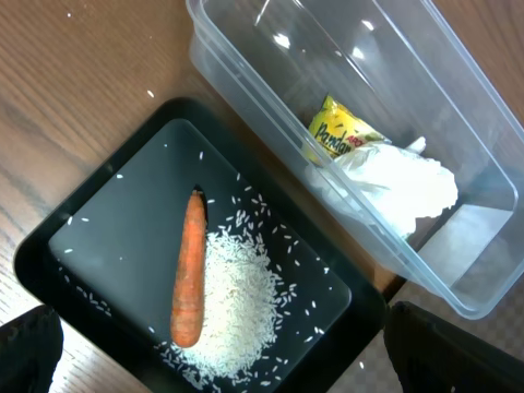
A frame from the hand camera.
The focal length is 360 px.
the black tray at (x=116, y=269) distance along gripper axis ... 6.8 inches
gripper lateral delta to the black tray ... left: 3.4 inches
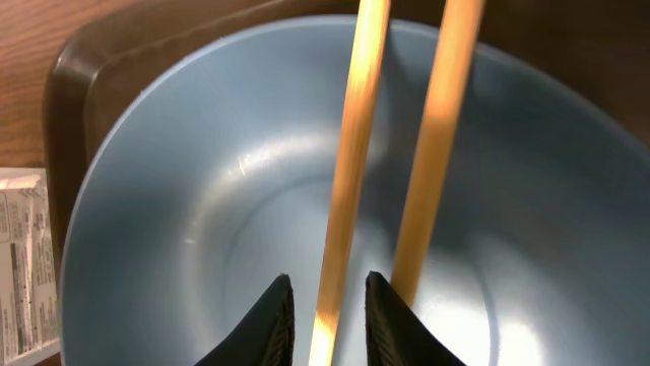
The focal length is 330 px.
gripper lateral delta to the wooden chopstick at (x=439, y=131) ... right: 1.1 inches
